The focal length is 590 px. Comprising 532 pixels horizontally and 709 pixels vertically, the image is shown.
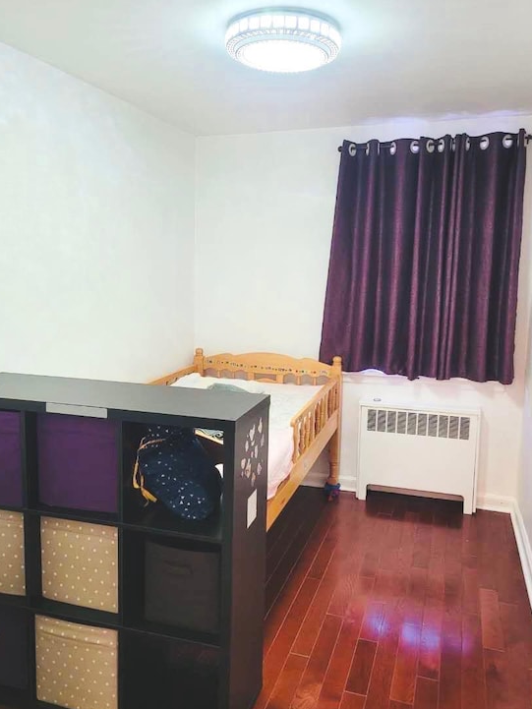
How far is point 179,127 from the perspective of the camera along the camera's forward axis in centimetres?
397

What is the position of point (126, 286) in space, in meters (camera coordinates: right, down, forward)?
(-0.81, -0.39, 3.45)

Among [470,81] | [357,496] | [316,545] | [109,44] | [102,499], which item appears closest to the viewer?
[102,499]

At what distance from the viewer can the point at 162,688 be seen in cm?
206

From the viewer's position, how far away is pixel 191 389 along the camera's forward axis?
211cm

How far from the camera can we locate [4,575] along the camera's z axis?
2.02m

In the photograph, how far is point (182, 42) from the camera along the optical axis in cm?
241

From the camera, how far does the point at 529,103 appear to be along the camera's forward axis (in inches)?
131

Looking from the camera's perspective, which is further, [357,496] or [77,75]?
[357,496]

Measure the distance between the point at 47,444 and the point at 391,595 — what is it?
1865 millimetres

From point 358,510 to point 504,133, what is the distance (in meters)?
2.56

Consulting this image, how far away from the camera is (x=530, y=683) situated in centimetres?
226

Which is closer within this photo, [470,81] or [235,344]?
[470,81]

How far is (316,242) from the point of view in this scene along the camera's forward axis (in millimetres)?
4180

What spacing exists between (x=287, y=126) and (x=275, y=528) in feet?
8.53

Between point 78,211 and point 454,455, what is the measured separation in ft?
9.08

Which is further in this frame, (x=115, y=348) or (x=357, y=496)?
(x=357, y=496)

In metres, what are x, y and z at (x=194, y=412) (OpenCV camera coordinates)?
(-0.22, 0.18, 1.78)

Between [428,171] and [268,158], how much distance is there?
111cm

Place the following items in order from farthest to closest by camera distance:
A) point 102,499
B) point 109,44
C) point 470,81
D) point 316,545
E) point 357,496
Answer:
1. point 357,496
2. point 316,545
3. point 470,81
4. point 109,44
5. point 102,499

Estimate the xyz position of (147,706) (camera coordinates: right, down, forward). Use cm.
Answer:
(-41, 120, 200)

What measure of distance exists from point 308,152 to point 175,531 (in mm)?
3046

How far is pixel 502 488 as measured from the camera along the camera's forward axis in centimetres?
402
